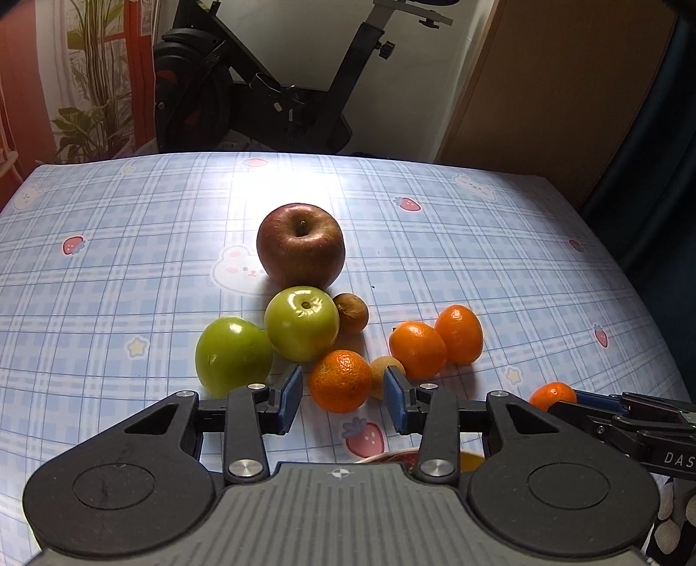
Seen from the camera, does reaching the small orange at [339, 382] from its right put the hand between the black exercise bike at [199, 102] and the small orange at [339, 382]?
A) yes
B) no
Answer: B) no
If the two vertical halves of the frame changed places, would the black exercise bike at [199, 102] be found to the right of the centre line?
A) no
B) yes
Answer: B) yes
